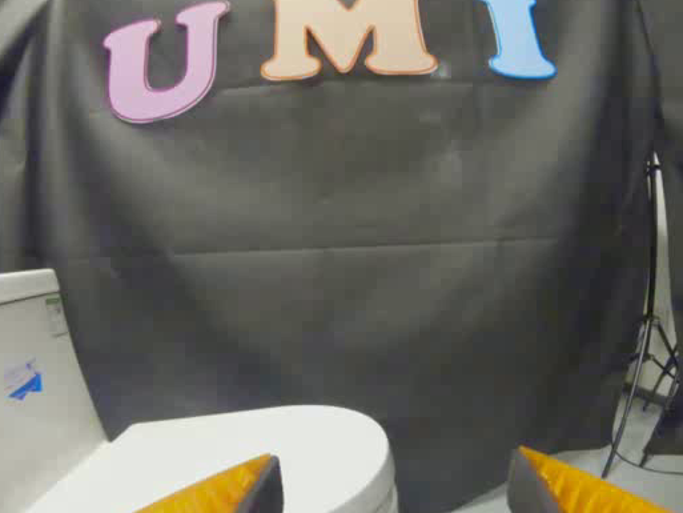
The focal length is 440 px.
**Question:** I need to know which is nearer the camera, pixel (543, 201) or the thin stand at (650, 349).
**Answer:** Pixel (543, 201) is in front.

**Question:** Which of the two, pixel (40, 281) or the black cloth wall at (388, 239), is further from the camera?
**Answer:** It's the black cloth wall at (388, 239).

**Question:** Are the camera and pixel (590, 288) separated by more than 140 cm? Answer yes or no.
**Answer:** no

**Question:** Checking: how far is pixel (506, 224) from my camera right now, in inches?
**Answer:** Depth: 33.3 in.

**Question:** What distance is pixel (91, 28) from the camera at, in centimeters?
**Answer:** Maybe 93.6 cm.

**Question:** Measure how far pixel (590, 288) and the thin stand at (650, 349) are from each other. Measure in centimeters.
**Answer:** Somewhere around 42.9 cm.

